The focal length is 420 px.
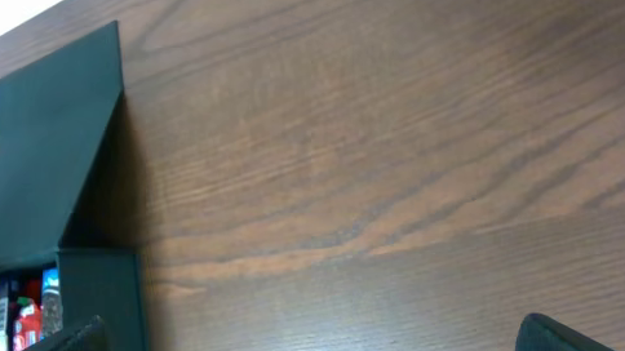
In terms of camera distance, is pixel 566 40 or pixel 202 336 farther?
pixel 202 336

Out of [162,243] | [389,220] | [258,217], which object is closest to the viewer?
[389,220]

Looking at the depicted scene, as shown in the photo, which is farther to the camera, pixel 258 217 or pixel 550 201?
pixel 258 217

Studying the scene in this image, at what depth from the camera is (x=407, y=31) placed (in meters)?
0.321

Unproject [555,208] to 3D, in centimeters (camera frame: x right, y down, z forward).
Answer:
(15.4, 2.1, 26.5)

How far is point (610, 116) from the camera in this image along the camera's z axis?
0.861ft

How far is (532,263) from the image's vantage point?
26.4 centimetres

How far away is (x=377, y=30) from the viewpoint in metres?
0.330

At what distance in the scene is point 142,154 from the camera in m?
0.397

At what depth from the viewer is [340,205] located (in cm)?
31.7

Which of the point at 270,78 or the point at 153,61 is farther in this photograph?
the point at 153,61

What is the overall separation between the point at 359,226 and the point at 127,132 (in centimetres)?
25.1

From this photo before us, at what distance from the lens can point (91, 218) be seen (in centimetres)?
40.8

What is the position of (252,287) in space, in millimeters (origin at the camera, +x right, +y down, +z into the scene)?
(-48, 90, 332)

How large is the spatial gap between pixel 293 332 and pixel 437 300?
0.110 m

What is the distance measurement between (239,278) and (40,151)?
248 mm

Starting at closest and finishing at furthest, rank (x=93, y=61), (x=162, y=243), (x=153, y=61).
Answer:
(x=162, y=243)
(x=153, y=61)
(x=93, y=61)

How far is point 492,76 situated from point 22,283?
0.410m

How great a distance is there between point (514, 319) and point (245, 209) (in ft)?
0.693

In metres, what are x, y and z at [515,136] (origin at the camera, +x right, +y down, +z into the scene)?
(0.135, -0.026, 0.281)

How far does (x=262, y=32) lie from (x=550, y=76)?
0.227 m

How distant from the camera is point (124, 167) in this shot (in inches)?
15.86

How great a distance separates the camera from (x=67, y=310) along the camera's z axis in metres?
0.299
